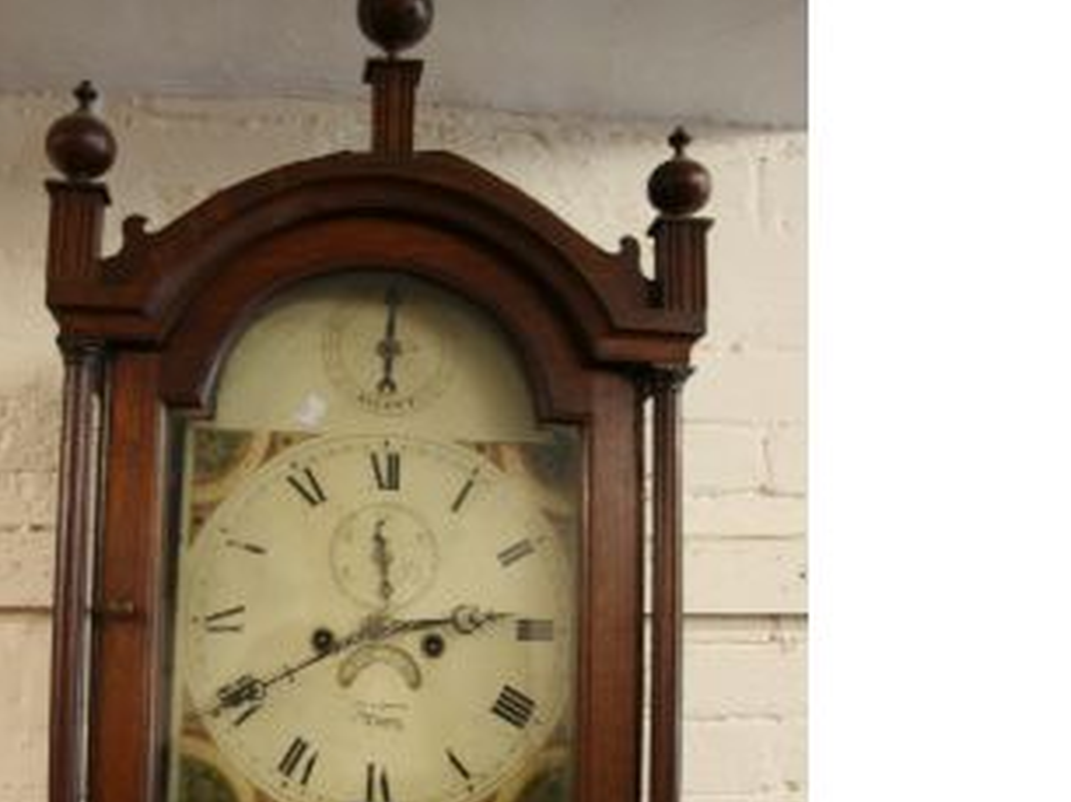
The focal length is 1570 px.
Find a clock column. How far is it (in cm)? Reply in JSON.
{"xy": [78, 474], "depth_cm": 114.0}
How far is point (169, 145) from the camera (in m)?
1.54
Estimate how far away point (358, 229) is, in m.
1.18
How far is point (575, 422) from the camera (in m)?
1.19
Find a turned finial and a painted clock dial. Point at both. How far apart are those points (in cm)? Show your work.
Turned finial: pixel (82, 141), depth ≈ 115.9 cm
Painted clock dial: pixel (372, 576), depth ≈ 118.2 cm
Difference in the image plane ≈ 38.5 cm
Depth difference = 118.2 − 115.9 = 2.3 cm
Total distance = √(difference in the image plane² + depth difference²) = √(38.5² + 2.3²) = 38.6 cm
